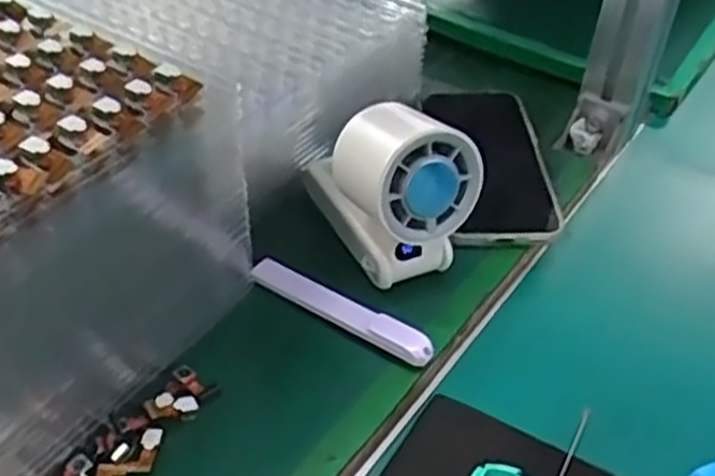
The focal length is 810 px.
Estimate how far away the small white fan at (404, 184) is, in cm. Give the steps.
Edges: (349, 119), (451, 263)
Real size ~ 9.7 cm
Apparent size = sqrt((451 - 349)**2 + (263 - 119)**2) = 176 px
Distance from the camera = focal length * real size / apparent size = 810 * 9.7 / 176 = 44.6 cm
